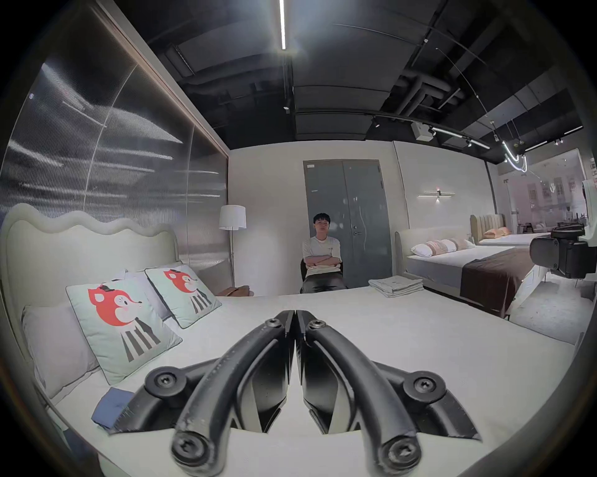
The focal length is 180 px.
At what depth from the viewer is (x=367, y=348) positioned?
51.8 centimetres

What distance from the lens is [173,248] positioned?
1305mm

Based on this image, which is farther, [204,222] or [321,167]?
[321,167]

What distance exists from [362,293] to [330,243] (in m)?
0.89

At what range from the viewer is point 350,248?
9.469 feet

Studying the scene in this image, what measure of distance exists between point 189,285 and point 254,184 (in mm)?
2311

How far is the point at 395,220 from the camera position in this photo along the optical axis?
290.1 centimetres

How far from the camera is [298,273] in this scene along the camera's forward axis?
2.82 m

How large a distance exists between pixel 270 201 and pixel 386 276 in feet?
7.99

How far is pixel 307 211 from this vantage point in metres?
2.89

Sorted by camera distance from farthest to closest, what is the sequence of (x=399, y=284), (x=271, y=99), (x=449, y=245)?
1. (x=271, y=99)
2. (x=449, y=245)
3. (x=399, y=284)

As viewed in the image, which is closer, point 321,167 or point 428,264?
point 428,264

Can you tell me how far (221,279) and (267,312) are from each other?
65.99 inches

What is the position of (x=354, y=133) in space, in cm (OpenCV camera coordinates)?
(100.4, -189.5, 274.6)

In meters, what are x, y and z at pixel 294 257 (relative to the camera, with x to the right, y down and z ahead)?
(-0.074, 0.310, 2.834)

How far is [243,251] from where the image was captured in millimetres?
2801

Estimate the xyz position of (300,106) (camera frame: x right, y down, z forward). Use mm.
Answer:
(19, -1834, 2010)

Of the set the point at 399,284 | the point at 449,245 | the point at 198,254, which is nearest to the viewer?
the point at 399,284

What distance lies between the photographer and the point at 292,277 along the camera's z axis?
2812mm

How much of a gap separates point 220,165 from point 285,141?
1247 mm

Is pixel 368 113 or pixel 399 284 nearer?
pixel 399 284

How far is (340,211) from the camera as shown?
9.522 feet

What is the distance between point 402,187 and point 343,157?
4.144ft
